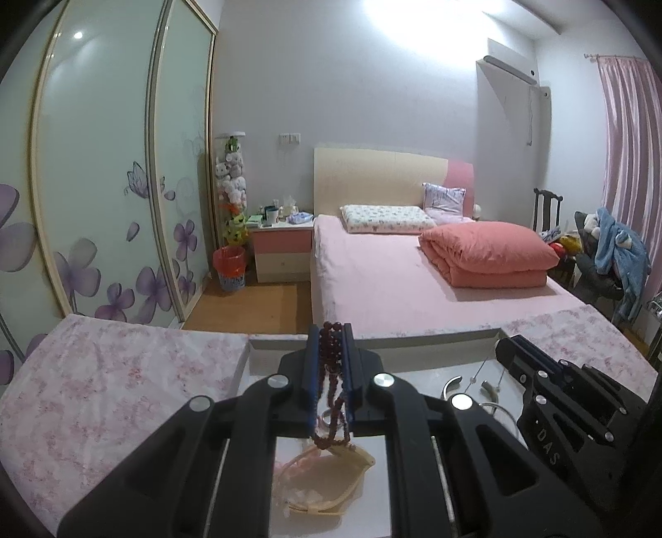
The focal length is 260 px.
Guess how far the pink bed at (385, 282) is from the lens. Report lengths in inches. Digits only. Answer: 43.7
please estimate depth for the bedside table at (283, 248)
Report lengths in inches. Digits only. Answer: 72.1
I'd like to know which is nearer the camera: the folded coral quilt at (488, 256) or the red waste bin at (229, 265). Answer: folded coral quilt
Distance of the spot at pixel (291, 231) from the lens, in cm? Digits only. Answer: 178.1
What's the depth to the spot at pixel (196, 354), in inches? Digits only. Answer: 10.9
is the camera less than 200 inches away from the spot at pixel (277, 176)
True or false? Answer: True.
